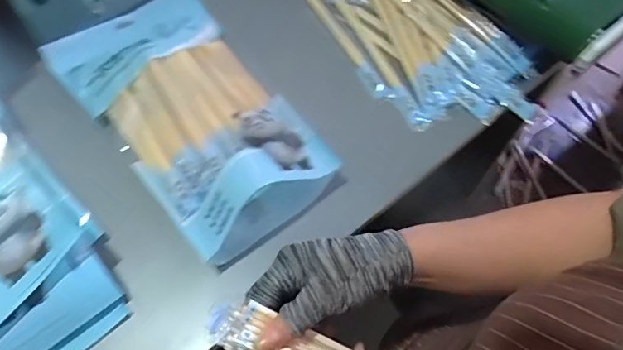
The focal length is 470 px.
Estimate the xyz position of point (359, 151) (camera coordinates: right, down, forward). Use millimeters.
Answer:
(60, -31, 599)

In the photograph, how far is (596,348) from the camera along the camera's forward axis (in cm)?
23.6

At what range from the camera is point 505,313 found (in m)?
0.301

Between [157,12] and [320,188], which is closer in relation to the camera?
[320,188]

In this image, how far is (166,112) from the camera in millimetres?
486

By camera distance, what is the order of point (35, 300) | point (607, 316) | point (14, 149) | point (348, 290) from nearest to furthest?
1. point (607, 316)
2. point (348, 290)
3. point (35, 300)
4. point (14, 149)

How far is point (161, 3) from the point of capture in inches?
23.24

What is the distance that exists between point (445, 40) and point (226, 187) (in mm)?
312

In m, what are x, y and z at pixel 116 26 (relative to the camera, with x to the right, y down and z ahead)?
(-0.240, -0.182, 0.570)

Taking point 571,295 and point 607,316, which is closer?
point 607,316

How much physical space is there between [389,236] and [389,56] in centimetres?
26.9

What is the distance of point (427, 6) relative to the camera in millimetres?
570

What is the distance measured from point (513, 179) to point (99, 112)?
0.923 meters

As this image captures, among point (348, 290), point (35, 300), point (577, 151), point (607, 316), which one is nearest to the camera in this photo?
point (607, 316)

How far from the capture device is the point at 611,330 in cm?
24.0

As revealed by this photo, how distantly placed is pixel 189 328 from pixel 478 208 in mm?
719

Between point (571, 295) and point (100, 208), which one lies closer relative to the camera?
point (571, 295)

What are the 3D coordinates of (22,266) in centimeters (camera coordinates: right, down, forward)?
(-25.0, 7.8, 40.3)

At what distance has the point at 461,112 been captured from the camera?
1.713ft

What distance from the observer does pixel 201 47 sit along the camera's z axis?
0.540m

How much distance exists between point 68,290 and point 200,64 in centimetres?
26.9

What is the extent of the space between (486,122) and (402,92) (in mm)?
99

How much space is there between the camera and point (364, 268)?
0.350m
